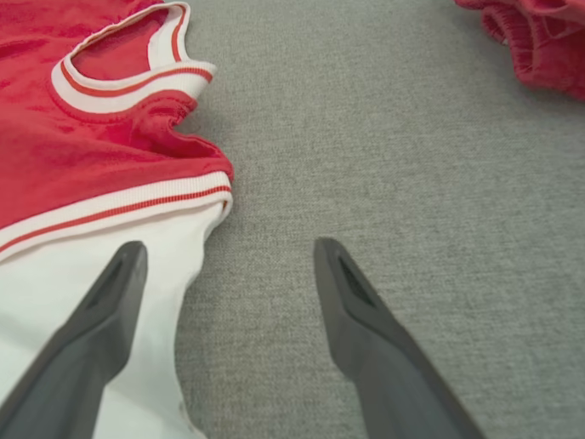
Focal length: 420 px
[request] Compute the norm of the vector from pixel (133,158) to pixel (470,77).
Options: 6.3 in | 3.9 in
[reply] 6.3 in
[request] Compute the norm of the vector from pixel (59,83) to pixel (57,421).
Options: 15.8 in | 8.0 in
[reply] 8.0 in
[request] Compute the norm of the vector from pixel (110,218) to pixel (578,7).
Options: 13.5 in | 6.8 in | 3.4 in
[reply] 6.8 in
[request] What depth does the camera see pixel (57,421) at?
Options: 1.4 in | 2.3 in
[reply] 2.3 in
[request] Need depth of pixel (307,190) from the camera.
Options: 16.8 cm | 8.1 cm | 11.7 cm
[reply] 16.8 cm
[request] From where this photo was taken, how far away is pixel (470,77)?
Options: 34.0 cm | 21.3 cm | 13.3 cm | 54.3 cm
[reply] 21.3 cm
